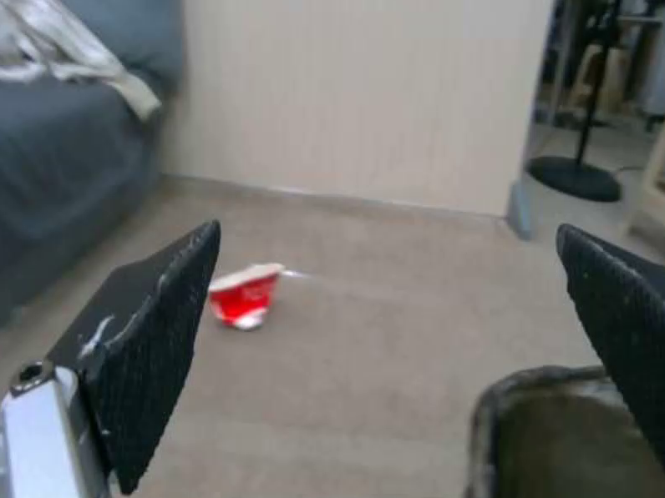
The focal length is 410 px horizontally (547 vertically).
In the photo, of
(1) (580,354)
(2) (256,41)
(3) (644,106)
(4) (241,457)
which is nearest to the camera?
(4) (241,457)

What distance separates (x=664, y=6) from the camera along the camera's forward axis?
12.543 ft

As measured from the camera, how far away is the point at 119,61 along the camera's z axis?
3.643 feet

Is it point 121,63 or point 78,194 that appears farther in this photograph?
point 121,63

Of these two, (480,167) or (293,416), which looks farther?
(480,167)

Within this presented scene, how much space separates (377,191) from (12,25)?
1017mm

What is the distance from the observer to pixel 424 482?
2.036 feet

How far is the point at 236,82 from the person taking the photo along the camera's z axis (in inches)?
50.66

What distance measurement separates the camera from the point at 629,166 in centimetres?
219.3

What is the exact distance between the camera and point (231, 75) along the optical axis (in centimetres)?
128.0

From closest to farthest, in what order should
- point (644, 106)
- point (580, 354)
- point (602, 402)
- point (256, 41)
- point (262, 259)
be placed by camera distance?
point (602, 402), point (580, 354), point (262, 259), point (256, 41), point (644, 106)

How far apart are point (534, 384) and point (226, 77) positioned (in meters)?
1.15

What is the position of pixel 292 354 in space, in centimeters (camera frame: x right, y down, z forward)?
(-7.6, 15.2, 79.9)

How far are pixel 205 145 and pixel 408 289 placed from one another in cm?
76.2

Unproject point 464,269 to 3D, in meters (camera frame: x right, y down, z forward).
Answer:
(0.365, 0.043, 1.126)

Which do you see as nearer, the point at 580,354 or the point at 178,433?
the point at 178,433

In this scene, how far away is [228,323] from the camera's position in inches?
32.96

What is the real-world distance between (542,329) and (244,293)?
679 mm

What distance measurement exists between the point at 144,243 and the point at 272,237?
32.7cm

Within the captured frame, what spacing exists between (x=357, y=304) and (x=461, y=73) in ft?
2.27

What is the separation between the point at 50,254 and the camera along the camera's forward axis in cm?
85.0

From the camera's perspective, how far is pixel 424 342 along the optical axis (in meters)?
0.87

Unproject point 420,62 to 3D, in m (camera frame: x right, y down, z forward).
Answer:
(0.274, -0.434, 1.260)
